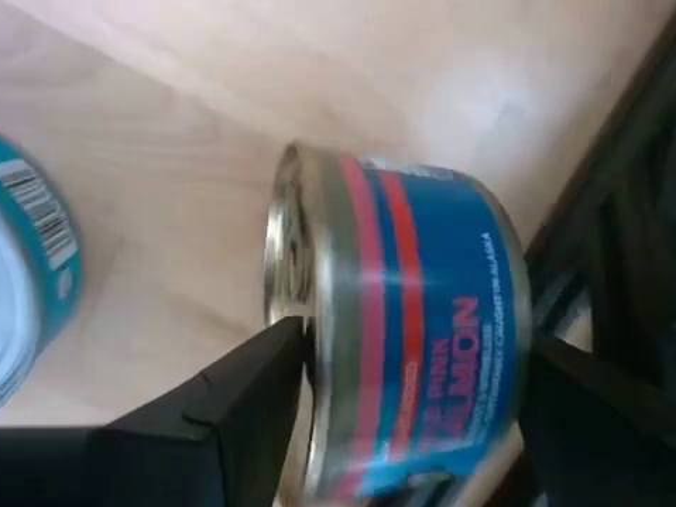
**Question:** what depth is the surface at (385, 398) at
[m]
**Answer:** 0.077 metres.

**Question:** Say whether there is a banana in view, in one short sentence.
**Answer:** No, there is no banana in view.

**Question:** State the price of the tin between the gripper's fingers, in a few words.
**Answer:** Can't tell from the photo.

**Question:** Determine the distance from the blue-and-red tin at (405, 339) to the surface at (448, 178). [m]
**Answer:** 0.037 metres.

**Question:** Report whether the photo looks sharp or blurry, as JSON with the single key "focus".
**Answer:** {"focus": "blurry"}

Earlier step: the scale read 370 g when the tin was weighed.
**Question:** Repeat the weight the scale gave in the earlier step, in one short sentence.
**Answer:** The scale read 370 g.

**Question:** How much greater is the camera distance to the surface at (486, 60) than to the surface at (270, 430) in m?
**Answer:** 0.067 metres.

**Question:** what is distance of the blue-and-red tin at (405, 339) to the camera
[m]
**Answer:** 0.076 metres.

